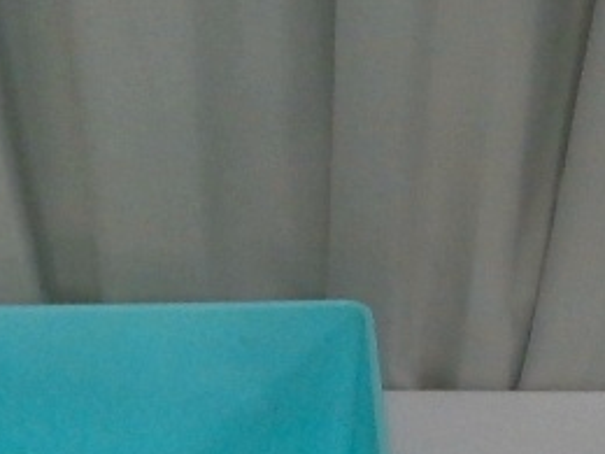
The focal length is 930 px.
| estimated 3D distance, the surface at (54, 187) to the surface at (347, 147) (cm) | 16 |
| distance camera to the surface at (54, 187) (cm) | 51 |
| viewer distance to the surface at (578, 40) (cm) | 46 |
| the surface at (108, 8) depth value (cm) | 45 |
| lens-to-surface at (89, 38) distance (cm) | 46 |
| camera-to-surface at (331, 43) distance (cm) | 47 |
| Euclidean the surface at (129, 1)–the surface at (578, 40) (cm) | 22 |
